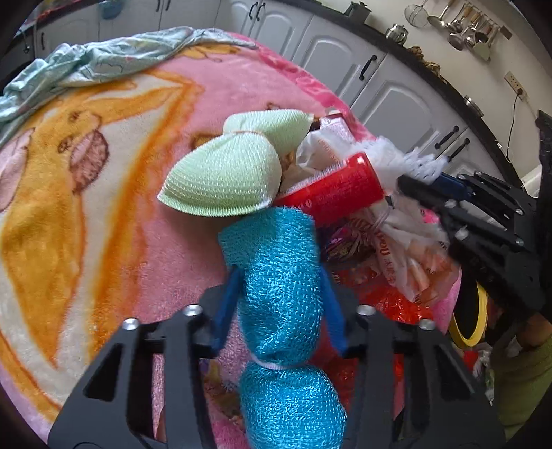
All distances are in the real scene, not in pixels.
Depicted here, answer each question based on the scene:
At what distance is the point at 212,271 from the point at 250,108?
0.20 m

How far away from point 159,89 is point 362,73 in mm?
766

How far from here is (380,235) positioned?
0.510ft

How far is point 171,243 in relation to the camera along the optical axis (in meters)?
0.14

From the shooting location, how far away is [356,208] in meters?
0.13

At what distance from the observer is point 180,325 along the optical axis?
0.222 ft

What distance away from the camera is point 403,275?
14.4 cm

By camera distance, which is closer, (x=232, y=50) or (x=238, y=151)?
(x=238, y=151)

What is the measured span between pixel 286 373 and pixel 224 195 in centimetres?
10.4

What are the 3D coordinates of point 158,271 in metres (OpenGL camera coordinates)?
(-0.078, -0.031, -0.125)

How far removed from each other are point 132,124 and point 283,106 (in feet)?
0.64

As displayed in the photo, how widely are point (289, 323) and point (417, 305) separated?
0.11 meters

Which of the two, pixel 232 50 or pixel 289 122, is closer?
pixel 289 122

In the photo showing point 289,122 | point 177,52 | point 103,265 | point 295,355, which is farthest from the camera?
point 177,52

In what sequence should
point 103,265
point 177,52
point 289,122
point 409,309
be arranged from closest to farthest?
point 103,265 → point 409,309 → point 289,122 → point 177,52

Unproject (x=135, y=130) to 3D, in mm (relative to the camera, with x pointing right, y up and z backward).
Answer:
(-143, 95, -166)

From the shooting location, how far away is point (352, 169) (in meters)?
0.12

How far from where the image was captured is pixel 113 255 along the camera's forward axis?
0.380 feet

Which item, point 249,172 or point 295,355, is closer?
point 295,355

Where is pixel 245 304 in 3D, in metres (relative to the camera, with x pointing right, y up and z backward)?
(-0.016, -0.042, -0.105)

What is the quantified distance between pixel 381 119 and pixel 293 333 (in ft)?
2.83

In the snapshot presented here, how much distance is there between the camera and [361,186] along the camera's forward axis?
119 mm

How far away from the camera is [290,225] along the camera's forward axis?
11.6 cm
